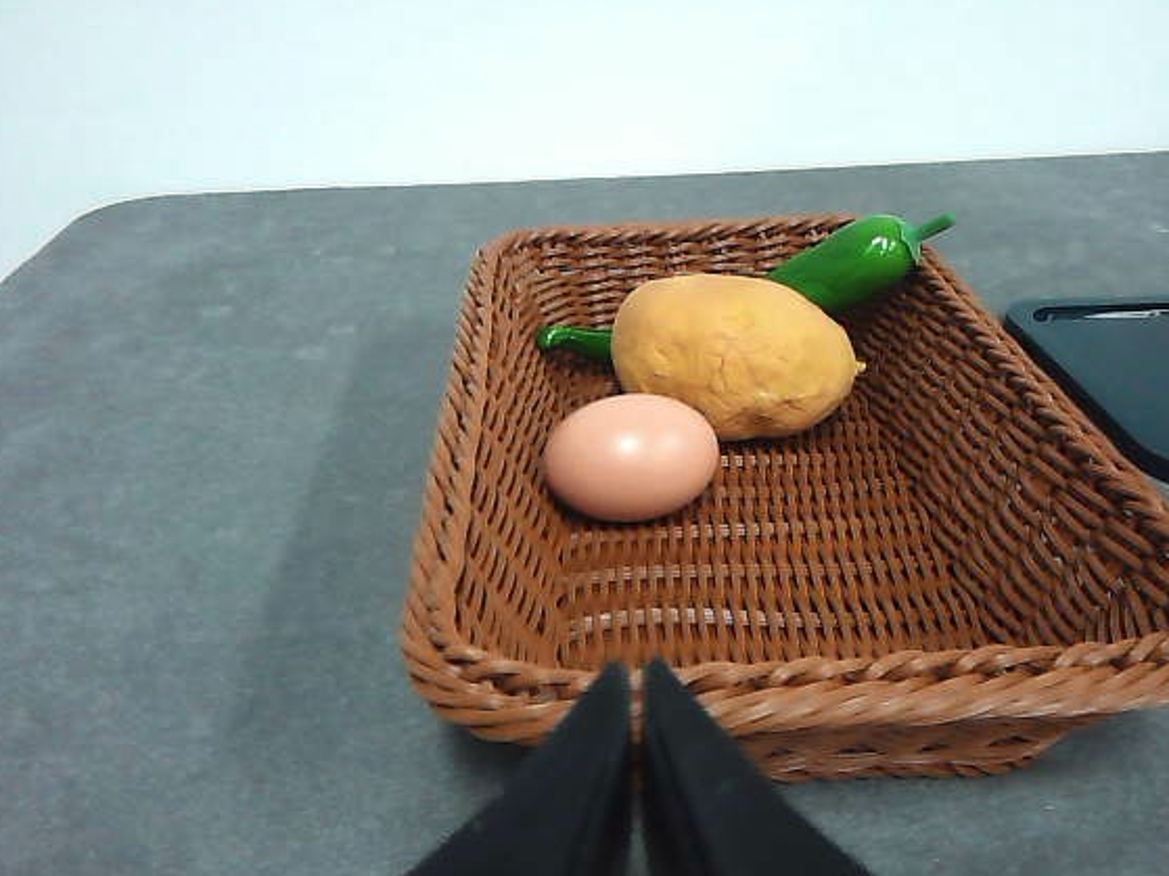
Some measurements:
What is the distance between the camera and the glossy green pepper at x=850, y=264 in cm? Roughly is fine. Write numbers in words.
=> thirty-nine centimetres
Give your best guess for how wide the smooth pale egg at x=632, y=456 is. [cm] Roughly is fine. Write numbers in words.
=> six centimetres
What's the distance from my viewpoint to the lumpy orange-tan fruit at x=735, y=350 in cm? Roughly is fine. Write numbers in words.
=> thirty-four centimetres
